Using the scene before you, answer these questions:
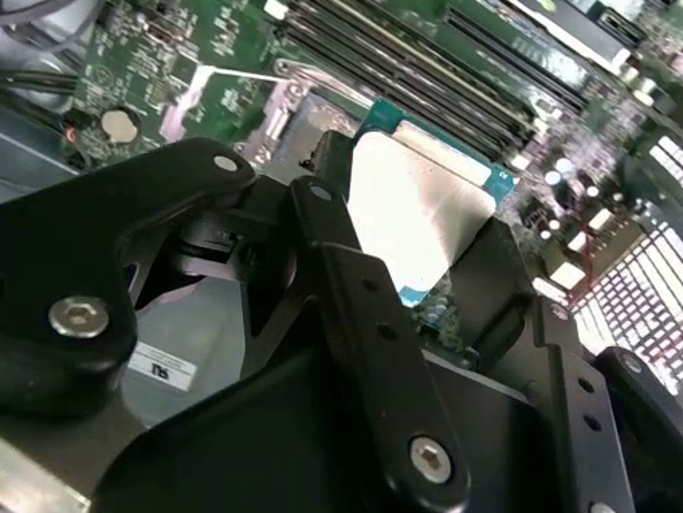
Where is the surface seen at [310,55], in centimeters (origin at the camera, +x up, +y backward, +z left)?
(10.6, -27.9, 1.6)

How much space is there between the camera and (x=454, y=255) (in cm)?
16.1

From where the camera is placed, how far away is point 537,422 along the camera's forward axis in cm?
8.9

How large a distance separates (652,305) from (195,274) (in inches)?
9.15

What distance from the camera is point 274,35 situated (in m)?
0.27

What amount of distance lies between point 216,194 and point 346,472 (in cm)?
5.6

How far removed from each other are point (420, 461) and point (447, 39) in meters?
0.25

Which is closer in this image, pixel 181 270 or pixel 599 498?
pixel 599 498

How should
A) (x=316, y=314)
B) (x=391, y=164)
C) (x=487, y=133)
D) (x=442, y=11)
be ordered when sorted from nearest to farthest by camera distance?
(x=316, y=314) → (x=391, y=164) → (x=442, y=11) → (x=487, y=133)

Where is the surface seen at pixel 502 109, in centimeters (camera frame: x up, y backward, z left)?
(8.0, -28.1, -8.7)

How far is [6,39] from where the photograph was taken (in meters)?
0.31

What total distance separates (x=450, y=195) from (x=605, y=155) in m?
0.19

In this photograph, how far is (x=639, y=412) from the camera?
10.3 cm

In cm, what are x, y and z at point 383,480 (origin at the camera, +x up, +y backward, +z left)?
(-2.5, -6.0, -0.5)

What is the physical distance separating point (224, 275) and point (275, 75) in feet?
0.67

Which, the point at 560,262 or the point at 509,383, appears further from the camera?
the point at 560,262

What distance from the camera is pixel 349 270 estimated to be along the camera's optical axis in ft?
0.29

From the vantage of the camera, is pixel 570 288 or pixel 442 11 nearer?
pixel 442 11

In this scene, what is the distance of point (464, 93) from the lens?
0.28 meters

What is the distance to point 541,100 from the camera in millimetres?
278

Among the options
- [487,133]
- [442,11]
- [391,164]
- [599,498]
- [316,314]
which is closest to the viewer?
[599,498]

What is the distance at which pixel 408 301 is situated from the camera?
172mm

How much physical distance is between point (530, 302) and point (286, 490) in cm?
8.3
